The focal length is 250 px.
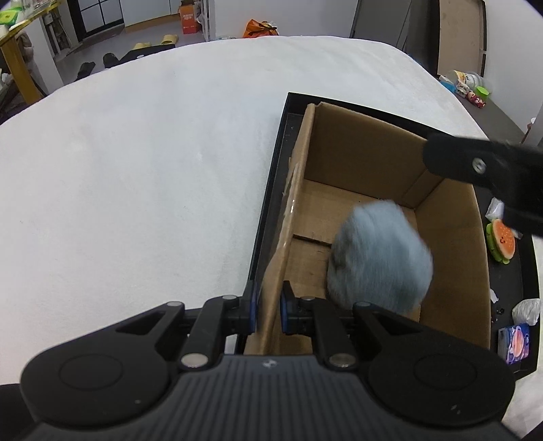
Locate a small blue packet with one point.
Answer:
(516, 342)

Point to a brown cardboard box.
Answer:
(451, 251)

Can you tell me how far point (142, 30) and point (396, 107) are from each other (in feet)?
7.733

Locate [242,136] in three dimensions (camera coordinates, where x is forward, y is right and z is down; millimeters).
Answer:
(292, -30, -109)

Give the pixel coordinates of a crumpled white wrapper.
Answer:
(528, 310)

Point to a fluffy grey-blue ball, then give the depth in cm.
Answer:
[380,257], 13.9 cm

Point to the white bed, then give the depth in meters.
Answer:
(136,170), 0.264 meters

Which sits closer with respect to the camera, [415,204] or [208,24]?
[415,204]

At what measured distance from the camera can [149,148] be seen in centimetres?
28.1

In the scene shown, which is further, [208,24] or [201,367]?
[208,24]

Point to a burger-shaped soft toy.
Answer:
(502, 242)

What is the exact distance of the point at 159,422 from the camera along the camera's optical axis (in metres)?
0.036

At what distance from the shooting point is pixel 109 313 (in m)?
0.189

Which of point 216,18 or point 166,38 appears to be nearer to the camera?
point 216,18

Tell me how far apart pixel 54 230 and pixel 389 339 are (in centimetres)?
33.1

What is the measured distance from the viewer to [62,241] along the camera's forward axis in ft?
0.713

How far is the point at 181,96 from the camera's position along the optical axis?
33.3cm

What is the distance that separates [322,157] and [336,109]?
0.050 metres

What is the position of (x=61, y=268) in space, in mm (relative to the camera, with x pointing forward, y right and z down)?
(203, -220, 44)

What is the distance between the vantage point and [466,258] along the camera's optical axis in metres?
0.143

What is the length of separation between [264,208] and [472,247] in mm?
174

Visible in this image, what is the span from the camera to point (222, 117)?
308 mm

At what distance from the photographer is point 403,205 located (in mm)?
231
